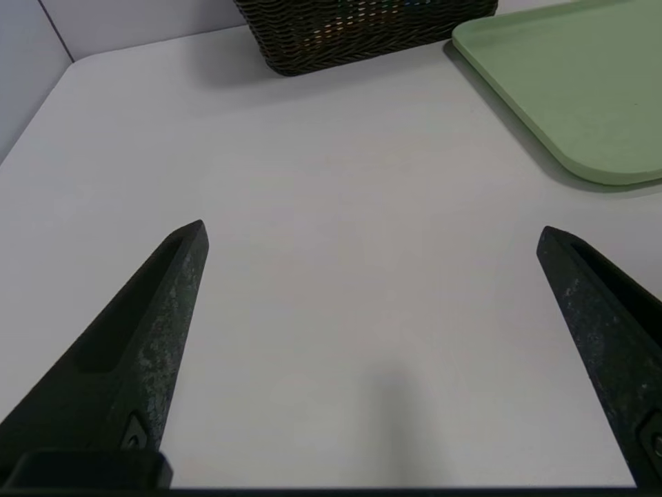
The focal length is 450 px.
### Depth estimate for the green tray seen at column 627, row 90, please.
12.8 in.

### Depth estimate for the point at column 385, row 271, please.
9.6 in.

### Depth estimate for the point at column 428, row 230, please.
10.2 in.

### Depth estimate for the point at column 318, row 223, please.
11.0 in.

### Depth estimate for the point at column 362, row 218, please.
10.9 in.

### Depth estimate for the point at column 152, row 62, please.
20.7 in.

### Can you estimate how far the green tray seen at column 627, row 90 is from the point at column 385, row 271?
9.7 in.

### Estimate depth: the point at column 326, row 317.
9.0 in.

